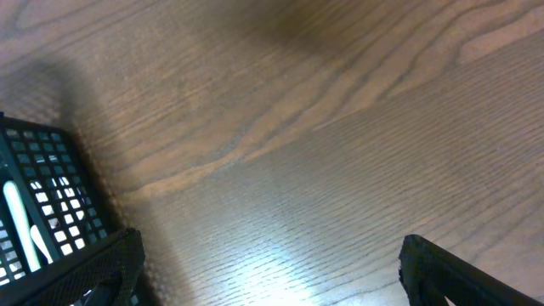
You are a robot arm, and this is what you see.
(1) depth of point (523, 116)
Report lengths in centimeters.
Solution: 24.7
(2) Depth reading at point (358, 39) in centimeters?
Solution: 26.3
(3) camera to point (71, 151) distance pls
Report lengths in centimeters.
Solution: 29.0
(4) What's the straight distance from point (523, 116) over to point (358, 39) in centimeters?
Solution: 16.4
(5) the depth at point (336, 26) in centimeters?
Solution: 26.6
